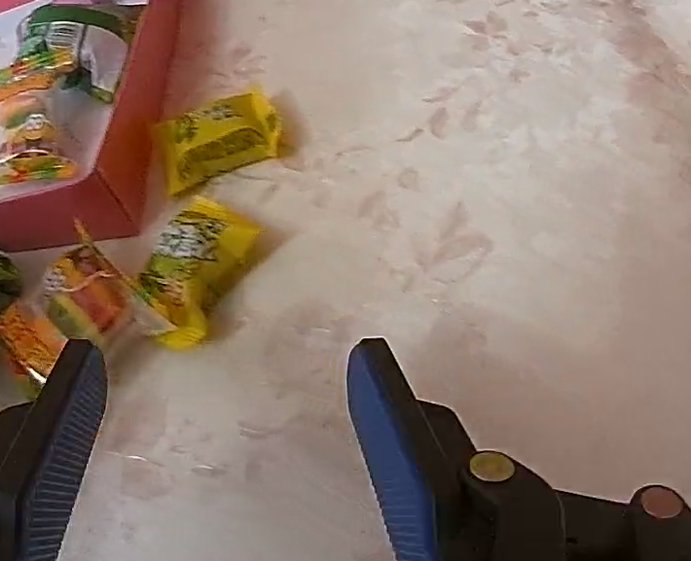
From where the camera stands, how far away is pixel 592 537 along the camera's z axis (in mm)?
76

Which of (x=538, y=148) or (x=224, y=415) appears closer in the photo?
(x=224, y=415)

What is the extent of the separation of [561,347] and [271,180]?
10.9 centimetres

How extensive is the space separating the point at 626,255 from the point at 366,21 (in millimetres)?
146

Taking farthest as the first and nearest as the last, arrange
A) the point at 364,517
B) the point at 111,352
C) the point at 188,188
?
1. the point at 188,188
2. the point at 111,352
3. the point at 364,517

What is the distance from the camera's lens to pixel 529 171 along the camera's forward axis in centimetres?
17.8

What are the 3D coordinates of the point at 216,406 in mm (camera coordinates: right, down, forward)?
(-34, 35, 159)

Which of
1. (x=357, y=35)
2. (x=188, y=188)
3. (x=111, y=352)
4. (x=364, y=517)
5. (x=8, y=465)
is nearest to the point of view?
(x=8, y=465)

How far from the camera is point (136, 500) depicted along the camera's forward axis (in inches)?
5.81

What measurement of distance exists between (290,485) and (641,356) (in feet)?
0.312

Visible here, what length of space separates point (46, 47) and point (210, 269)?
13.3cm

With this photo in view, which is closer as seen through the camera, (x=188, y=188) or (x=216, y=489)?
(x=216, y=489)

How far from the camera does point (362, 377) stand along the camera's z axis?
0.111 metres

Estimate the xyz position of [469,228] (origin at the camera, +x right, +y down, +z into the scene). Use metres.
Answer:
(0.037, -0.014, 0.174)

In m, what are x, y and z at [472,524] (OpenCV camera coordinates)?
(0.019, 0.034, 0.078)

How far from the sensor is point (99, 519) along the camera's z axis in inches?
5.72

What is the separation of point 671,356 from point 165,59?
0.729ft

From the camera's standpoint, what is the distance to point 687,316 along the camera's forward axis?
0.469 feet

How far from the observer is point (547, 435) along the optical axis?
0.139 metres

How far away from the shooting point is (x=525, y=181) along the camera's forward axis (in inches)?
6.97

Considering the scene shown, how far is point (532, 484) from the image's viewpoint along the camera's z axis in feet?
0.264

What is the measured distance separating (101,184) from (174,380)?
65 mm
